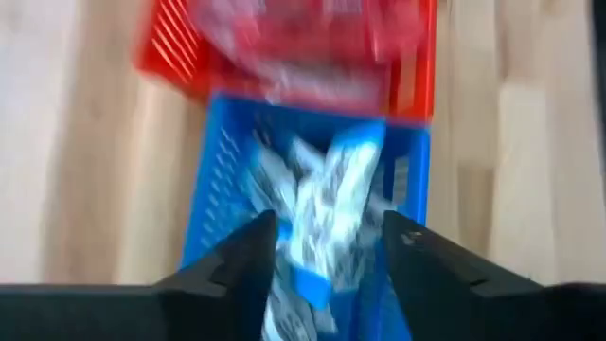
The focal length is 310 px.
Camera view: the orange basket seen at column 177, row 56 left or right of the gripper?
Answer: left
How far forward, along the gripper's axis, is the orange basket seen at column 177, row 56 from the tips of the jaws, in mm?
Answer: 72 mm
